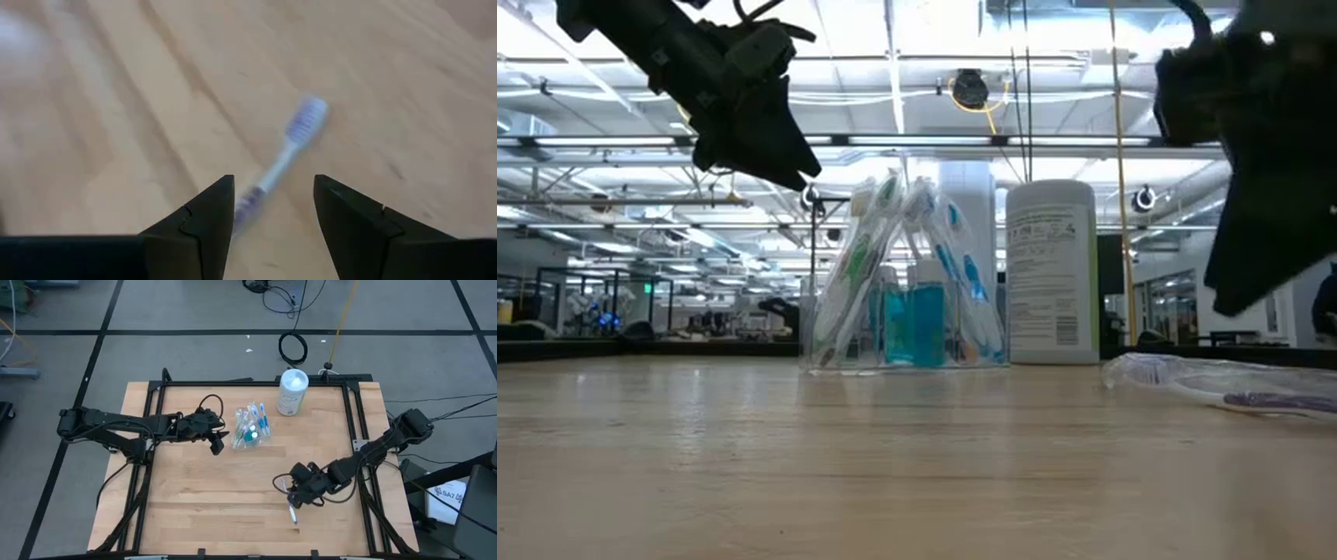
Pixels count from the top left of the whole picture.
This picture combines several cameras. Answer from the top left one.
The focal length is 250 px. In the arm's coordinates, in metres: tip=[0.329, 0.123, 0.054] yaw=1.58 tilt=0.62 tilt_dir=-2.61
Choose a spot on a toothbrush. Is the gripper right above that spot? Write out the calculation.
Toothbrush: at (287, 155)
Spot straight below the gripper: (295, 183)
Gap right in the picture ≈ -0.005 m
Gap up in the picture ≈ 0.018 m
Picture right, in the arm's axes = (cos(yaw), sin(yaw)) = (cos(1.58), sin(1.58)) = (-0.009, 1.000)
Picture up, in the arm's axes = (-sin(yaw), cos(yaw)) = (-1.000, -0.009)
Move = gap right × picture right + gap up × picture up = -0.005 × (-0.009, 1.000) + 0.018 × (-1.000, -0.009) = (-0.018, -0.005) m
Goal = tip + move = (0.329, 0.123) + (-0.018, -0.005) = (0.311, 0.118) m
Distance to move = √((-0.018)² + (-0.005)²) = 0.019 m
Lined up (within 0.02 m)? 0.019 < 0.02, so yes
